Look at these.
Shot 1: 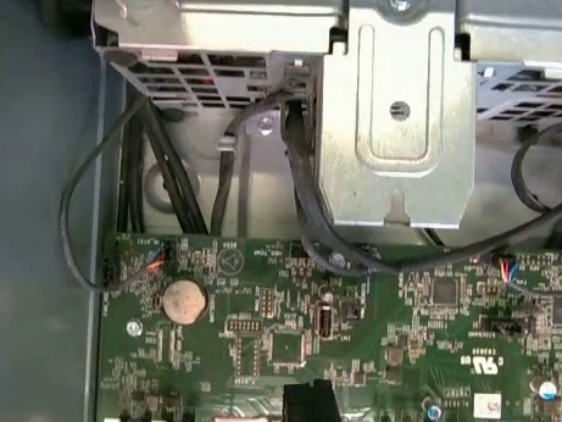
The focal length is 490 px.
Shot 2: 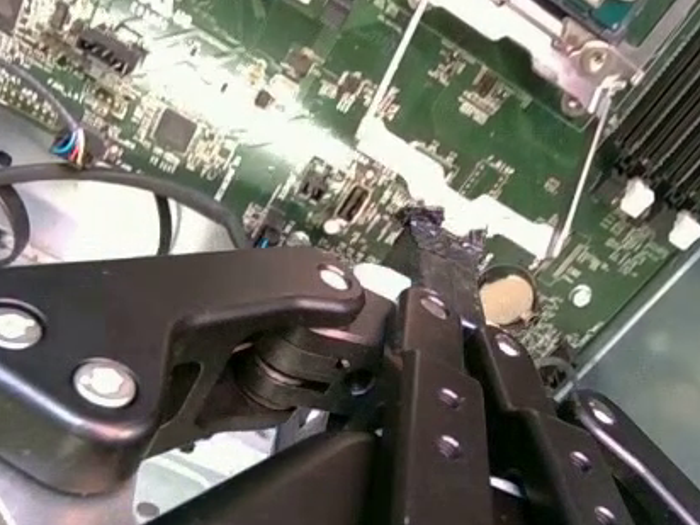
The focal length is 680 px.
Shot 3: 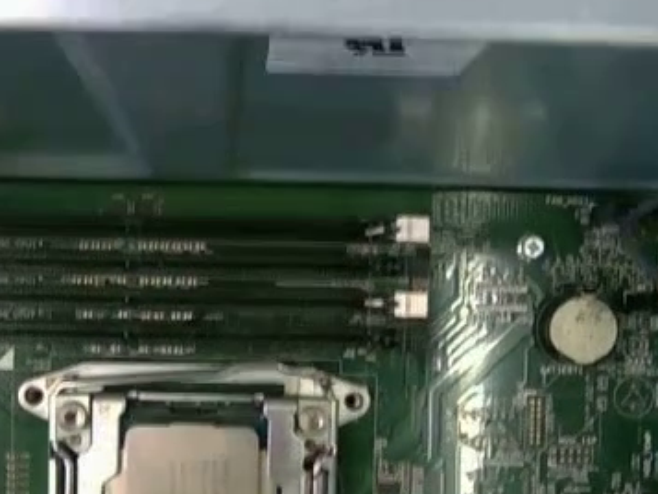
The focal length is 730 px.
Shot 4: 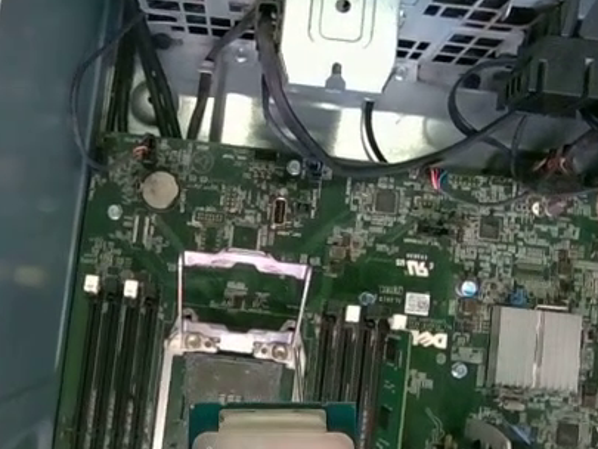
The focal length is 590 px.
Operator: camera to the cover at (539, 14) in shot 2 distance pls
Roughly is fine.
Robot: 19 cm
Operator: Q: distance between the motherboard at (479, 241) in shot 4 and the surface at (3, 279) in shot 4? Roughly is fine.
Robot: 24 cm
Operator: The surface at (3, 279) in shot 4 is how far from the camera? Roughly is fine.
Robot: 22 cm
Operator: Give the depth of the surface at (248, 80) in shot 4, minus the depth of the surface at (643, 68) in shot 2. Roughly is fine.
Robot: 14 cm
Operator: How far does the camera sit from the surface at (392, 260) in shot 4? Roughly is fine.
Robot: 32 cm
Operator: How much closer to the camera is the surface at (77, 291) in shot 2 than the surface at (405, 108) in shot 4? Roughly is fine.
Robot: 27 cm
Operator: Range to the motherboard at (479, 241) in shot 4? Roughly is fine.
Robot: 33 cm
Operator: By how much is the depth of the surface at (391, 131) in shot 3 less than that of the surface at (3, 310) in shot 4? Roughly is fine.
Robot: 6 cm
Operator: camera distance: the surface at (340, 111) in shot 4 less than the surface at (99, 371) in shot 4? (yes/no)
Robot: No
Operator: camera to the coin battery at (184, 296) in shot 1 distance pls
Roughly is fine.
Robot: 22 cm
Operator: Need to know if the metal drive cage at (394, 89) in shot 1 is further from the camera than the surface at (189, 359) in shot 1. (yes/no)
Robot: No
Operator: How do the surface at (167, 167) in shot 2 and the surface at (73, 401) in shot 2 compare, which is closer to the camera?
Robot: The surface at (73, 401) in shot 2
